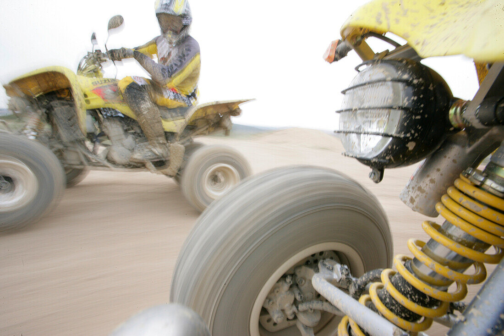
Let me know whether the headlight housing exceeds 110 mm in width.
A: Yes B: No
A
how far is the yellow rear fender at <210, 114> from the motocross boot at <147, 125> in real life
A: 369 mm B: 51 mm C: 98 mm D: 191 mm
A
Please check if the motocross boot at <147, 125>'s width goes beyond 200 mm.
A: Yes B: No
B
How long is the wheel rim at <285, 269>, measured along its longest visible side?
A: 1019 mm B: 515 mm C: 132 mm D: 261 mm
D
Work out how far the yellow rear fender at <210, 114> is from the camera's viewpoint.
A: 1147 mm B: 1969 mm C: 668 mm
B
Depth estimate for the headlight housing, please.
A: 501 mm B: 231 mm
A
